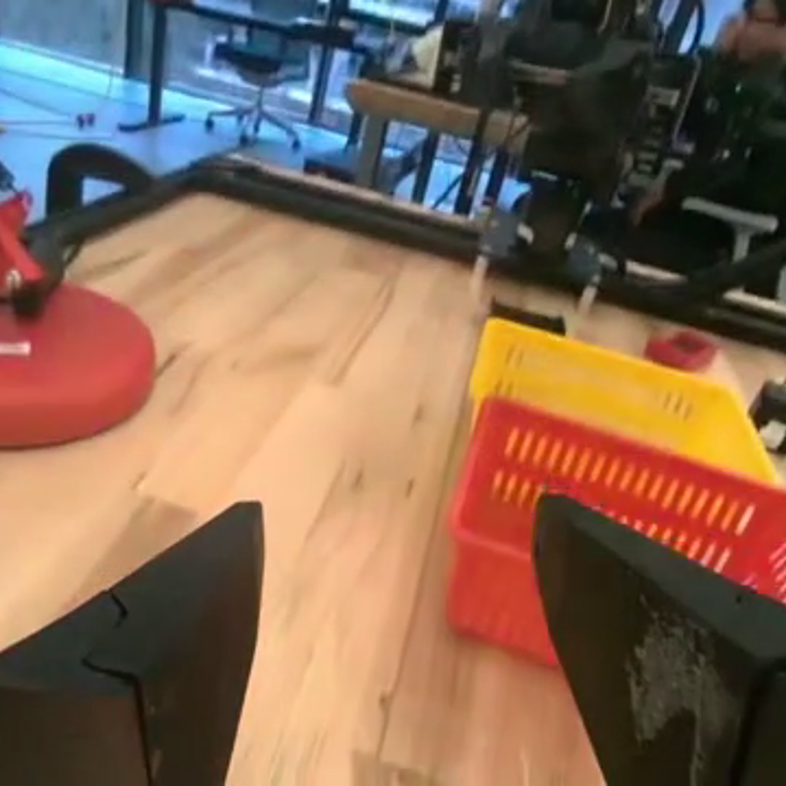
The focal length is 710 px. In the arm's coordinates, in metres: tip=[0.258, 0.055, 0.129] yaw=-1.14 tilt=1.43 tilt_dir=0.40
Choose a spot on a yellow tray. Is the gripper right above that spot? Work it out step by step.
Yellow tray: at (603, 389)
Going straight down, the gripper lands: below the picture
Gap right in the picture ≈ 0.174 m
Gap up in the picture ≈ 0.299 m
Picture right, in the arm's axes = (cos(yaw), sin(yaw)) = (cos(-1.14), sin(-1.14)) = (0.418, -0.909)
Picture up, in the arm's axes = (-sin(yaw), cos(yaw)) = (0.909, 0.418)
Move = gap right · picture right + gap up · picture up = 0.174 · (0.418, -0.909) + 0.299 · (0.909, 0.418) = (0.345, -0.033) m
Goal = tip + move = (0.258, 0.055) + (0.345, -0.033) = (0.603, 0.022) m
Distance to move = √(0.345² + (-0.033)²) = 0.347 m
Lined up (within 0.02 m)? 0.347 ≥ 0.02, so no
